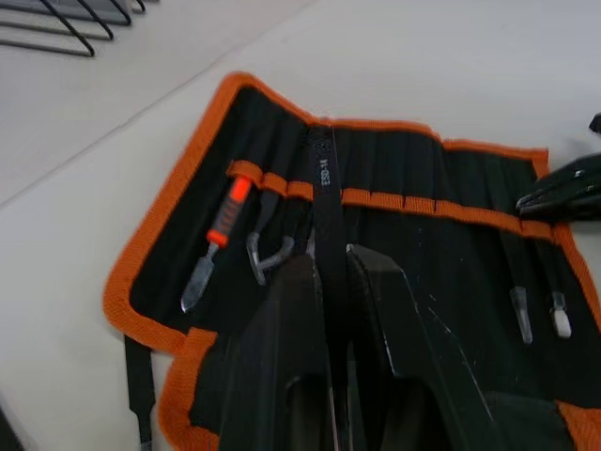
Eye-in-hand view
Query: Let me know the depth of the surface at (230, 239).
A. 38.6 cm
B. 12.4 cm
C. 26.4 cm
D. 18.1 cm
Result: D.
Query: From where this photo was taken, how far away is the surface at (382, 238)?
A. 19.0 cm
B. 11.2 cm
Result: A.
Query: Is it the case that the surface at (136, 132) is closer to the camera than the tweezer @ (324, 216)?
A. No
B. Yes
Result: A.
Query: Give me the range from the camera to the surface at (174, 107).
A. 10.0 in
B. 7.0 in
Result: A.
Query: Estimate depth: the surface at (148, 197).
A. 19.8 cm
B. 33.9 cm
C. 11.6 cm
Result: A.
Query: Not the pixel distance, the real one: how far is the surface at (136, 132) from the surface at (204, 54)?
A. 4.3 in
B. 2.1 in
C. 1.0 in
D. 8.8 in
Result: A.
